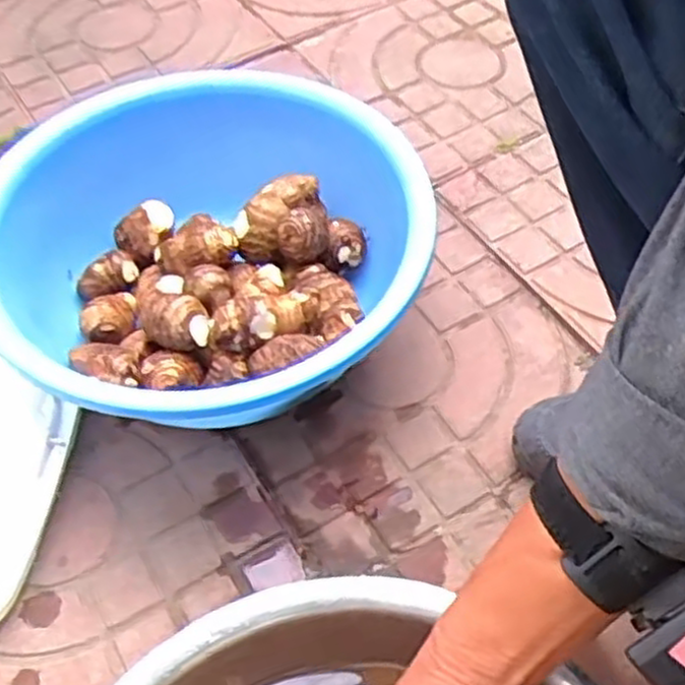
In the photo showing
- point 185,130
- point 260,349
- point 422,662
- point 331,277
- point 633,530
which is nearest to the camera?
point 633,530

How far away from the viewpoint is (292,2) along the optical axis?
1038 millimetres

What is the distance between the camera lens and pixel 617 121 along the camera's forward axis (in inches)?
13.14

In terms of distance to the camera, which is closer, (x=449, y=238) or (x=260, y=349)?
(x=260, y=349)

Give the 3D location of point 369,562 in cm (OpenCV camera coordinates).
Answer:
(2.0, 16.3, 58.2)

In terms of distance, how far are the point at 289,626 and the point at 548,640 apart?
0.576 ft

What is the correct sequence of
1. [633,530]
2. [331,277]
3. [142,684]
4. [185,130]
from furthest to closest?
[185,130] > [331,277] > [142,684] > [633,530]

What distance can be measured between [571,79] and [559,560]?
8.15 inches

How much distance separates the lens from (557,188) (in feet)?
2.642

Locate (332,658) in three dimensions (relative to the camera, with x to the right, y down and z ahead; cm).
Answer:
(-0.6, 19.2, 47.4)

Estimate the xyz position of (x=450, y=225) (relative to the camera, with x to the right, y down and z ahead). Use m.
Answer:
(0.106, -0.113, 0.783)

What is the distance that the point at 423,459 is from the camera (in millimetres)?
632

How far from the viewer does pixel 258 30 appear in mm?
1033

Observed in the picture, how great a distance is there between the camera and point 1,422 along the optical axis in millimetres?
659

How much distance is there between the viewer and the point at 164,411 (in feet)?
1.715

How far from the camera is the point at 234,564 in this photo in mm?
585

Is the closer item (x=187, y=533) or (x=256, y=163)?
(x=187, y=533)

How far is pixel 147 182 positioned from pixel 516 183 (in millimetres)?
361

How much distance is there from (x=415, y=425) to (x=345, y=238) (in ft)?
0.580

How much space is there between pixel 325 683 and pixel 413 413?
246 mm

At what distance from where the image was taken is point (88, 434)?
0.656 meters

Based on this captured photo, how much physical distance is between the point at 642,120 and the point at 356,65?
2.281 ft

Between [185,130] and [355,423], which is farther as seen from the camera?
[185,130]
